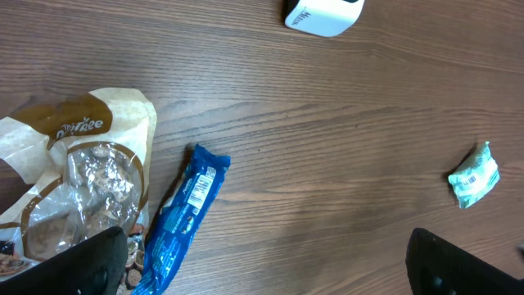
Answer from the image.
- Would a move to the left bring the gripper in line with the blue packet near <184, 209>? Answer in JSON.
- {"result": true}
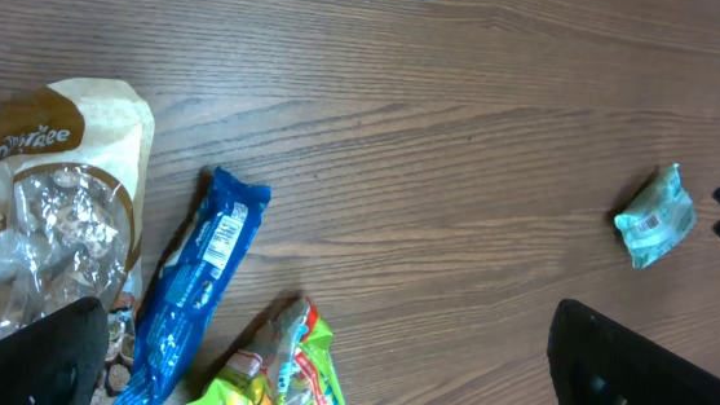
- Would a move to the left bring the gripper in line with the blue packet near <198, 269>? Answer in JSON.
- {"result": true}
